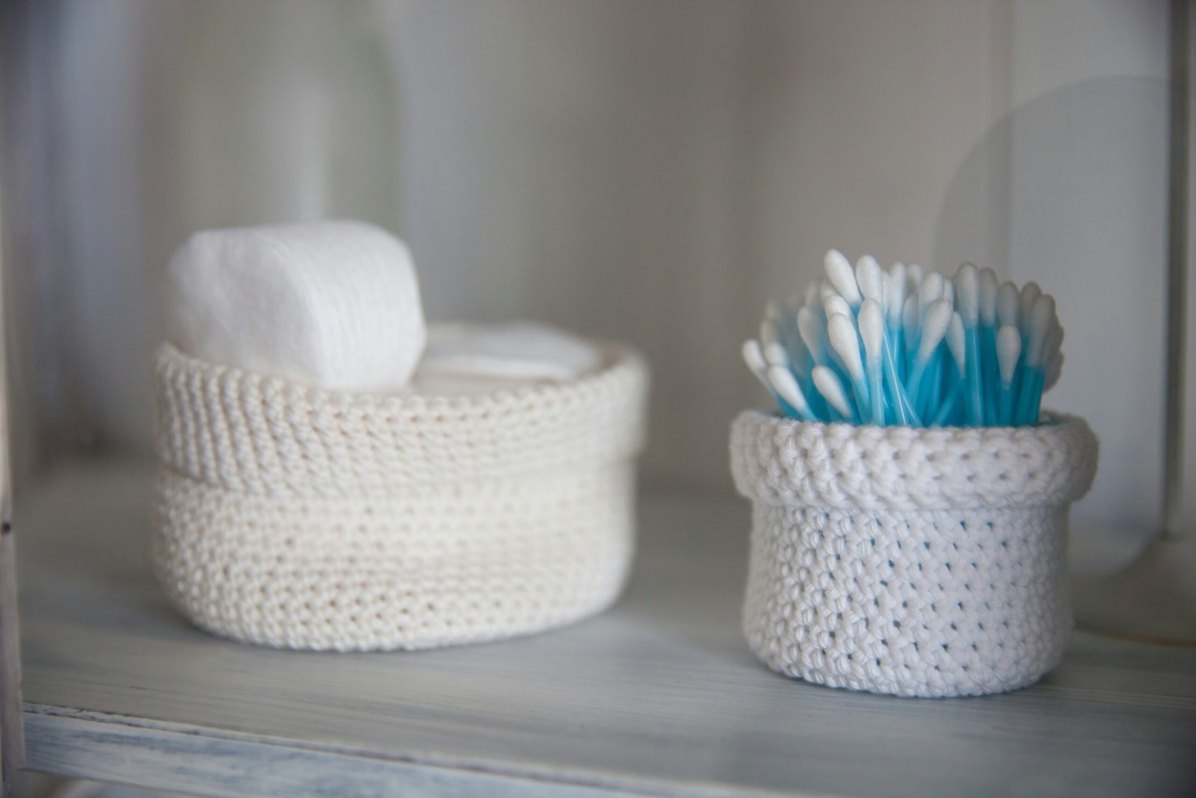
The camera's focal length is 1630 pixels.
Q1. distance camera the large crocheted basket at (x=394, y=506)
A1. 0.383 m

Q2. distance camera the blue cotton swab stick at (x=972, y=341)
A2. 0.349 m

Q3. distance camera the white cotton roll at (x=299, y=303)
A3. 0.374 m

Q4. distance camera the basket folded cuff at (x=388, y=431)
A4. 0.373 m

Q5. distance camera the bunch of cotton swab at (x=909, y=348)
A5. 0.351 m

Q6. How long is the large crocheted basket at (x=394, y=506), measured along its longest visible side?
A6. 0.111 m

